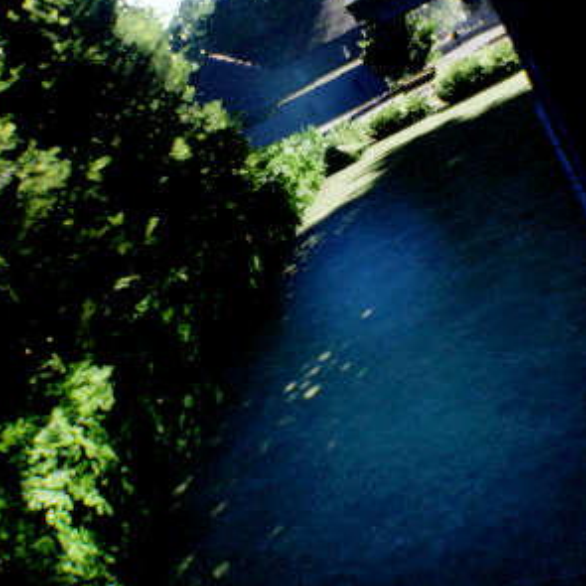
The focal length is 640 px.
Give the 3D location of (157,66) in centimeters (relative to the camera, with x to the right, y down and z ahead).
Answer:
(-366, -617, 1671)

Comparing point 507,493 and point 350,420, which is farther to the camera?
point 350,420

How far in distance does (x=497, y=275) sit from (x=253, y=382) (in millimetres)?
3853

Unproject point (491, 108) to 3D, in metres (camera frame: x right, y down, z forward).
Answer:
(6.89, -6.35, 20.83)

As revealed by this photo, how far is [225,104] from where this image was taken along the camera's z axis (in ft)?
211

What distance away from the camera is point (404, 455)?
6.22 m

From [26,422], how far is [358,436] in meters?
3.27

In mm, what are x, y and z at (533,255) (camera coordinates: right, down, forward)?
(3316, -533, 8602)

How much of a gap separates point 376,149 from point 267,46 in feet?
146

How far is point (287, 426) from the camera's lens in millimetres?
7986

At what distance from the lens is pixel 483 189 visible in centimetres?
1259

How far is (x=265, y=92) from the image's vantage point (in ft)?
208

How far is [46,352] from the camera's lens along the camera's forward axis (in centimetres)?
904

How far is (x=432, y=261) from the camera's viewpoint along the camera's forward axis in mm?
10432

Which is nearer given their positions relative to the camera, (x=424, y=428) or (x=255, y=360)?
(x=424, y=428)

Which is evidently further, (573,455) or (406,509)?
(406,509)

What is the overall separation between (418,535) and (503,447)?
1.03 meters

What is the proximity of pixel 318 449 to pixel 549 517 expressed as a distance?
285 cm

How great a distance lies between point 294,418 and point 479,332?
7.98 feet

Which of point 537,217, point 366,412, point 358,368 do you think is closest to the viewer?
point 366,412

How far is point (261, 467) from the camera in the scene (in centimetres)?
744

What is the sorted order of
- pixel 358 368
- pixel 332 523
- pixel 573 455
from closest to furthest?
1. pixel 573 455
2. pixel 332 523
3. pixel 358 368

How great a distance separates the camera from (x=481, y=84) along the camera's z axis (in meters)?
26.5
